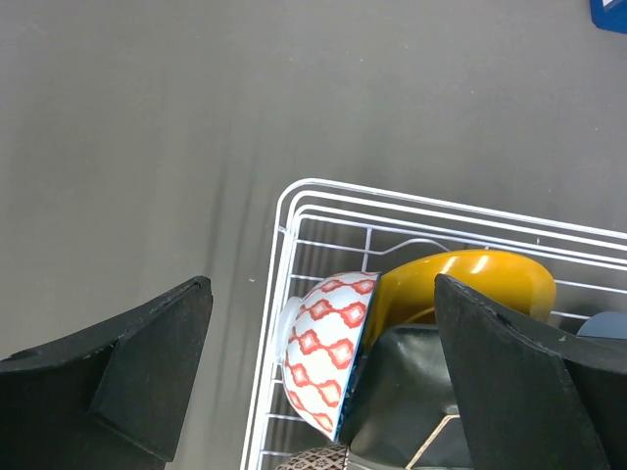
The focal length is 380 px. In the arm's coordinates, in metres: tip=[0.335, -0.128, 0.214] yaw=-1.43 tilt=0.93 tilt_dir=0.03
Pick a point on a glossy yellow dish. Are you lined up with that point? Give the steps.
Glossy yellow dish: at (510, 278)
Spot straight below the gripper: (291, 269)
Gap right in the picture ≈ 0.135 m
Gap up in the picture ≈ -0.003 m
Picture right, in the arm's axes = (cos(yaw), sin(yaw)) = (cos(-1.43), sin(-1.43)) = (0.140, -0.990)
Picture up, in the arm's axes = (-sin(yaw), cos(yaw)) = (0.990, 0.140)
Move = gap right × picture right + gap up × picture up = 0.135 × (0.140, -0.990) + (-0.003) × (0.990, 0.140) = (0.016, -0.134) m
Goal = tip + move = (0.335, -0.128) + (0.016, -0.134) = (0.351, -0.262) m
Distance to move = √(0.016² + (-0.134)²) = 0.135 m
Lined up (within 0.02 m)? 0.135 ≥ 0.02, so no
